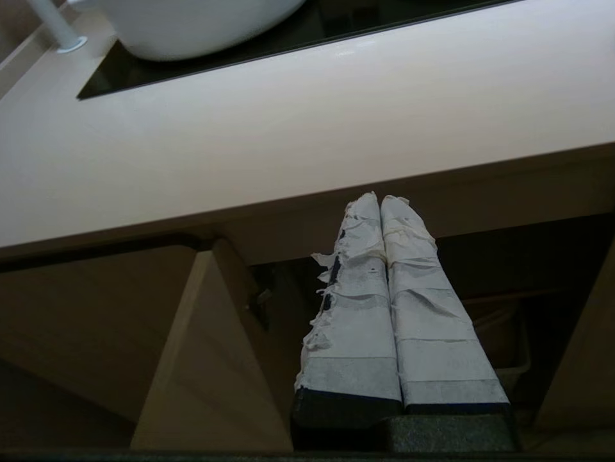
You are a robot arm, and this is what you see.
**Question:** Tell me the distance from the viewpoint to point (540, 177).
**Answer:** About 343 mm

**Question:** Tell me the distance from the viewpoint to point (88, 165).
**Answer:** About 502 mm

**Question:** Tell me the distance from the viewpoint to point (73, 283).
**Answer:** About 490 mm

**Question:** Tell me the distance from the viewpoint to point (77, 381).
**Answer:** About 740 mm

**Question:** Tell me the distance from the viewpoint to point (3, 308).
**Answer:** About 545 mm

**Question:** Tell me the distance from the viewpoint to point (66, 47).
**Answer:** About 789 mm

